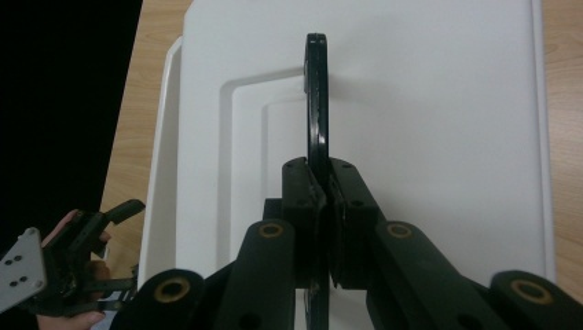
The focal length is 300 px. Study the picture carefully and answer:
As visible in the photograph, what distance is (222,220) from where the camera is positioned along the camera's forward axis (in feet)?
0.590

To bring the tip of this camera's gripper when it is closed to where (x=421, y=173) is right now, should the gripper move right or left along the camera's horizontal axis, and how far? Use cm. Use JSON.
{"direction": "right", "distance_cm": 5.0}

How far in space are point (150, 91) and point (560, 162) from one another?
1.611 feet

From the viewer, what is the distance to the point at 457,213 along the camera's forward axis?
0.406 feet

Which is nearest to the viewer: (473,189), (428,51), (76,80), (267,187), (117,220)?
(473,189)

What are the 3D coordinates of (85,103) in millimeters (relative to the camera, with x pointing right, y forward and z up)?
(-370, 536, 110)

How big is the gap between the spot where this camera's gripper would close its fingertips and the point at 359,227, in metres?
0.039

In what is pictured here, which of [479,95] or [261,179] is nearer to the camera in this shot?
[479,95]

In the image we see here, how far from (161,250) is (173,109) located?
12.4cm

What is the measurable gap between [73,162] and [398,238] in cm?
63.3

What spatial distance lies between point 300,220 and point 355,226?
1.4 centimetres

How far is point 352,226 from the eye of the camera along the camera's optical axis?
0.246ft

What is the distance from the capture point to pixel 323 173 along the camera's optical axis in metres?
0.095

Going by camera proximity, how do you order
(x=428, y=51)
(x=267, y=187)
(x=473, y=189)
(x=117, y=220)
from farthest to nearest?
(x=117, y=220)
(x=267, y=187)
(x=428, y=51)
(x=473, y=189)

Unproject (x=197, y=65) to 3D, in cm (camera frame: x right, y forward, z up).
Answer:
(-6.1, 19.4, 6.5)

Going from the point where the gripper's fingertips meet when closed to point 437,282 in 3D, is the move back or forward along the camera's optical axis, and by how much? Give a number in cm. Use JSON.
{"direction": "back", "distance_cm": 5.8}

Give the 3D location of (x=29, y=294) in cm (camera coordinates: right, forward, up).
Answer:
(-22.8, 26.0, -11.4)

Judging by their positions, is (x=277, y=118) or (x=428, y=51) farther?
(x=277, y=118)

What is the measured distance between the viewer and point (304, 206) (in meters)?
0.077

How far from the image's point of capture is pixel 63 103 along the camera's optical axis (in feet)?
1.685

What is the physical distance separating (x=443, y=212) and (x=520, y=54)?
79mm

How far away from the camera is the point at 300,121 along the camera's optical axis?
17.0 centimetres

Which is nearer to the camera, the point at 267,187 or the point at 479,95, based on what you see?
the point at 479,95

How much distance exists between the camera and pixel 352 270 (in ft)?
0.253

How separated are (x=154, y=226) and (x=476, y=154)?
0.241 meters

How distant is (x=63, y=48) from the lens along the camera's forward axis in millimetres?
497

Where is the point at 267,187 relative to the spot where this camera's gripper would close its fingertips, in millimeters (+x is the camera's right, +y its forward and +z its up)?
(-23, 62, -7)
